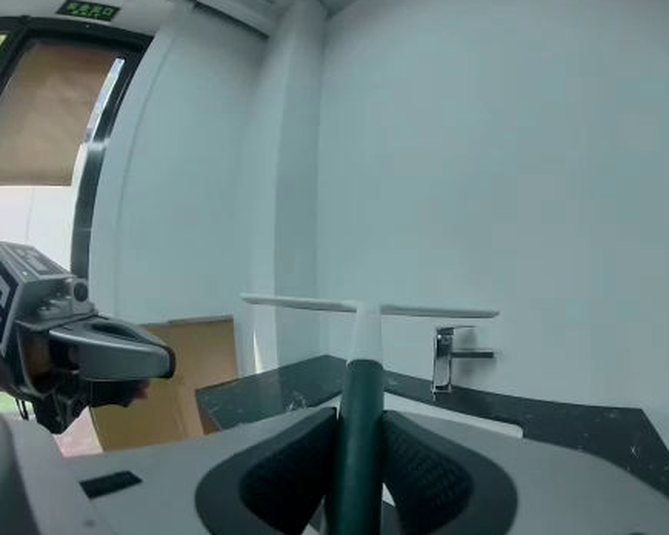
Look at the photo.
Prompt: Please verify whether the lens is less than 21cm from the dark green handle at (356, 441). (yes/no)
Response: yes

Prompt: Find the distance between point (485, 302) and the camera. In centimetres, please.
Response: 48.7cm or so.

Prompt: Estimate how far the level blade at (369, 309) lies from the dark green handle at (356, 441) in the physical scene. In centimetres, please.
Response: approx 8.9cm

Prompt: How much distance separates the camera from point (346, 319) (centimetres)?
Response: It's roughly 81.6cm from the lens.

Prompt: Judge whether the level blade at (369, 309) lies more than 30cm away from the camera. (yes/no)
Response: no

